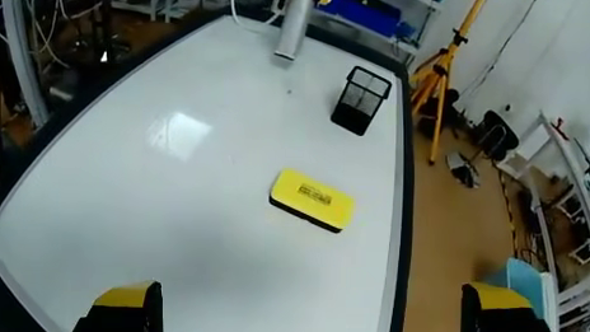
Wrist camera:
The yellow rectangular eraser lies at roughly 0.351 m from the camera.
The estimated length of the yellow rectangular eraser is 0.110 m.
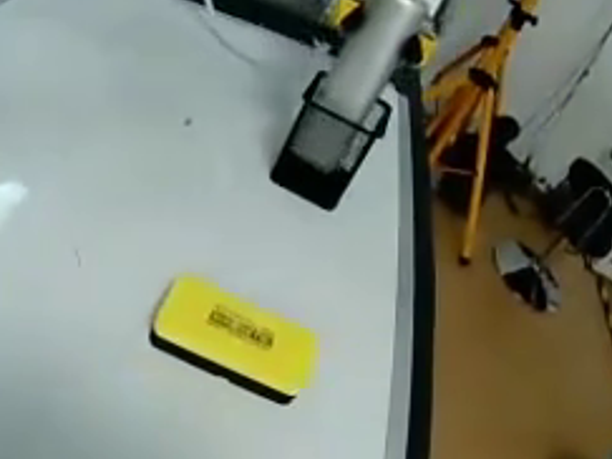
The yellow eraser at (210, 329) lies at roughly 0.350 m from the camera.
The estimated length of the yellow eraser at (210, 329) is 0.110 m.
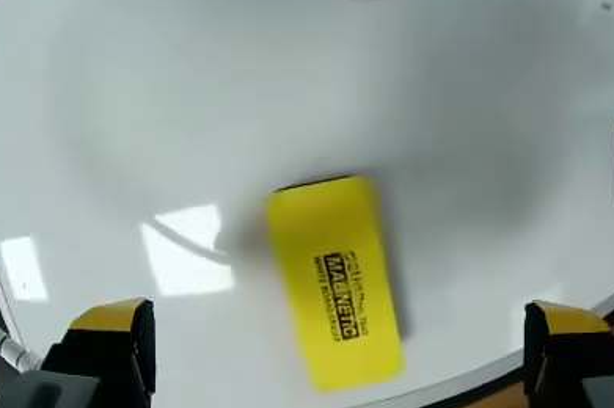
The yellow eraser at (322, 223) lies at roughly 0.145 m from the camera.
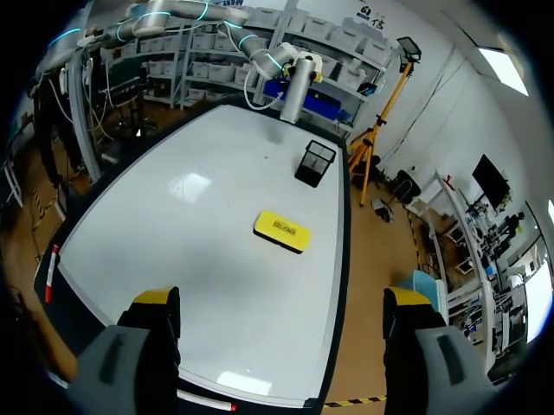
The yellow rectangular eraser lies at roughly 0.351 m from the camera.
